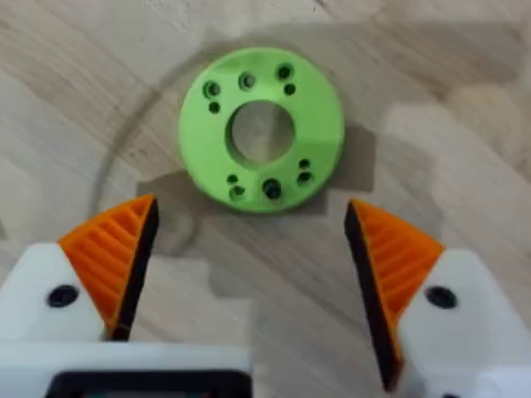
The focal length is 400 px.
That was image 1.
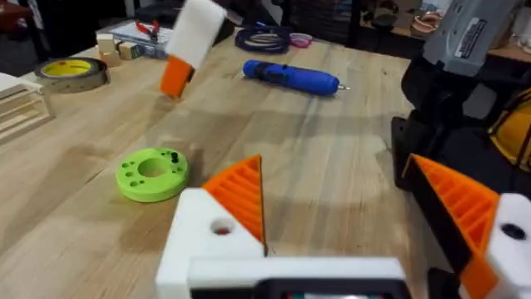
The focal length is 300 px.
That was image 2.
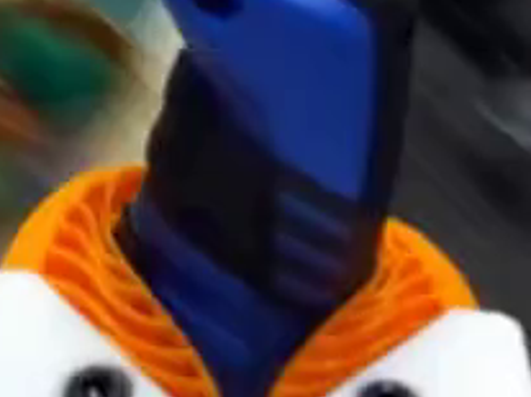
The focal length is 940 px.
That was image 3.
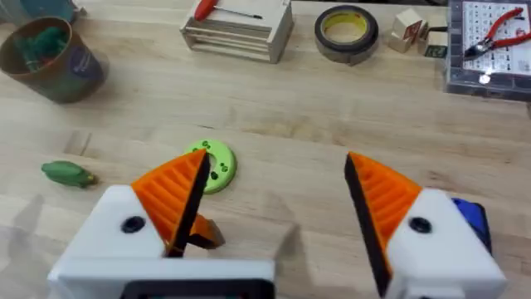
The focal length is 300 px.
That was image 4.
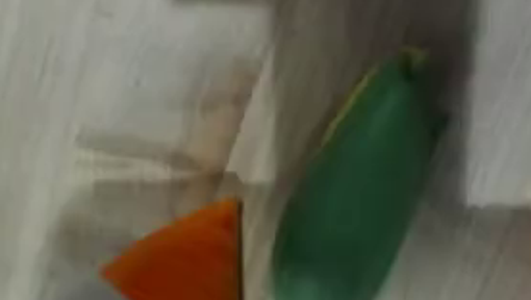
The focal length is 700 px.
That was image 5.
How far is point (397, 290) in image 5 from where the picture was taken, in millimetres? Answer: 225
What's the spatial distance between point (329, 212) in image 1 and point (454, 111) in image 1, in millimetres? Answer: 89
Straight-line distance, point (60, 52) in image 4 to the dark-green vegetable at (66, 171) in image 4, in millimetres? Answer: 202
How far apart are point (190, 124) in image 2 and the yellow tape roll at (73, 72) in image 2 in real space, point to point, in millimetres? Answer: 279
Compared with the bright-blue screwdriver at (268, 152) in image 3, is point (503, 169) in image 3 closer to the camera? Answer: No
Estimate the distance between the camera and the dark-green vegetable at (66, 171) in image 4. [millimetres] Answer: 482
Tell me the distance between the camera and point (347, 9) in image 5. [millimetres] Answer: 206
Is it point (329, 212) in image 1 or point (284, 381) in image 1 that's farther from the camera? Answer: point (284, 381) in image 1
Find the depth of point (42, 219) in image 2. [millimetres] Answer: 328
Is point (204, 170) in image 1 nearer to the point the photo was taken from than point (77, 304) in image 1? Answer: No
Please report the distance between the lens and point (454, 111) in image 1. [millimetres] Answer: 227
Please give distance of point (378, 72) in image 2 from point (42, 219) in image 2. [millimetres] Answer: 739
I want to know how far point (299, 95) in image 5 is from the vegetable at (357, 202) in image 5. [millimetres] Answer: 43
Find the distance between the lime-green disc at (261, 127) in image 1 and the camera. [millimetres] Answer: 229
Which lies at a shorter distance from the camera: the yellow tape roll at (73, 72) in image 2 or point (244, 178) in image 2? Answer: point (244, 178) in image 2
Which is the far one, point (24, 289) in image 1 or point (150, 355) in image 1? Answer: point (24, 289) in image 1
